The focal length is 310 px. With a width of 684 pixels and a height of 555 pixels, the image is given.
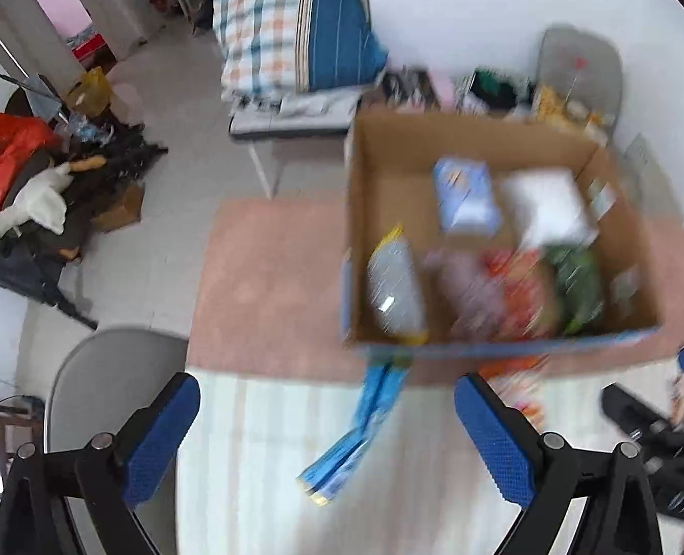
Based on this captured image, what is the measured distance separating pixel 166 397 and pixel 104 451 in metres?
0.03

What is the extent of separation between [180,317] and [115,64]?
398.3cm

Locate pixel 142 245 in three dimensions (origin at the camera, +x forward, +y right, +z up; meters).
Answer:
(1.283, -0.957, 0.157)

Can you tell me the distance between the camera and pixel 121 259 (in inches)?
50.08

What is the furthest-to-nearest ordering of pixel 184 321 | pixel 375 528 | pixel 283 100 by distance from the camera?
pixel 184 321, pixel 283 100, pixel 375 528

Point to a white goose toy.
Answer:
(33,204)

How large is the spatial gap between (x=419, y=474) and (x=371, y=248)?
25.5cm

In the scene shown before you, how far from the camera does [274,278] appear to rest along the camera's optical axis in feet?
1.21

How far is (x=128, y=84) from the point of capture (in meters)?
2.11

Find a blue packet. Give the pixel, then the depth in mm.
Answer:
[353, 439], 276 mm

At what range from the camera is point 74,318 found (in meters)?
1.11

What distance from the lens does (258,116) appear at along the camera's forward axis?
0.89m

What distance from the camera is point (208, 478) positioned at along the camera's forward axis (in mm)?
280

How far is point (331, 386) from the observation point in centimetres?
31.5

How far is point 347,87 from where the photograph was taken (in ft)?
2.71

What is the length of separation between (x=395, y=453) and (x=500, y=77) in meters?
1.14

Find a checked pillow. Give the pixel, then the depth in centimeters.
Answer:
[263,23], 68.5 centimeters

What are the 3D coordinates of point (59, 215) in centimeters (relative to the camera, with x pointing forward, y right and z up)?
(88.5, -116.0, 26.5)

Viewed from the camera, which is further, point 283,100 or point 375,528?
point 283,100
